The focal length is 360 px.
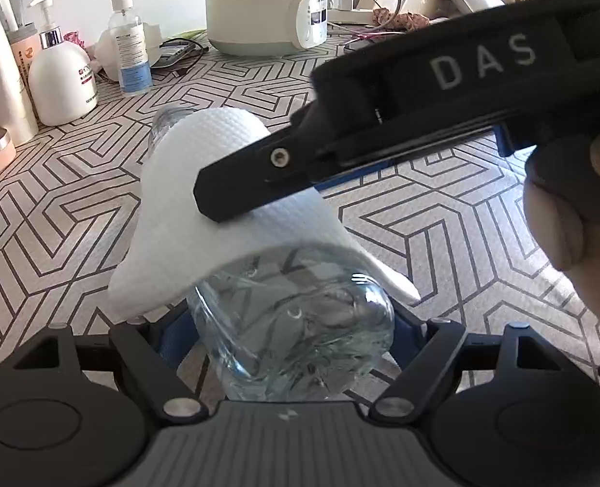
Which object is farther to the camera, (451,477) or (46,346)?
(46,346)

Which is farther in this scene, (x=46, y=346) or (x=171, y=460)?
(x=46, y=346)

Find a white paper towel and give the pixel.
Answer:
(172, 202)

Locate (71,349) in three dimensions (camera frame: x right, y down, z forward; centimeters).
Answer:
(-5.8, 2.8, 7.6)

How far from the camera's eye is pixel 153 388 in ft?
0.21

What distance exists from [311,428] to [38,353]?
0.240 ft

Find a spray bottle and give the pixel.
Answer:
[130,50]

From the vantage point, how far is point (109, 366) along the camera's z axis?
0.285ft

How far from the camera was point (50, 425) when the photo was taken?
0.05 meters

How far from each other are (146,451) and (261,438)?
0.063 ft

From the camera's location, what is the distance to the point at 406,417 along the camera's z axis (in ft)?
0.19

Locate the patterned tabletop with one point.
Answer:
(41, 220)

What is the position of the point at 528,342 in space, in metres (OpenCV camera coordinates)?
(0.063, 0.028, 0.083)

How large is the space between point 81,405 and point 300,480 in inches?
1.66

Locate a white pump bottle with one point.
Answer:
(60, 84)

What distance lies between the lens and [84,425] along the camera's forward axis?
0.05 m

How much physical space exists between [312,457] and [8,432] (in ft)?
0.18

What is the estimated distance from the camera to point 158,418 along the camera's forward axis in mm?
58

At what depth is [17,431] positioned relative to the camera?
0.04 meters

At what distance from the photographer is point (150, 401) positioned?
2.40 inches

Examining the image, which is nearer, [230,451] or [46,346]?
[230,451]
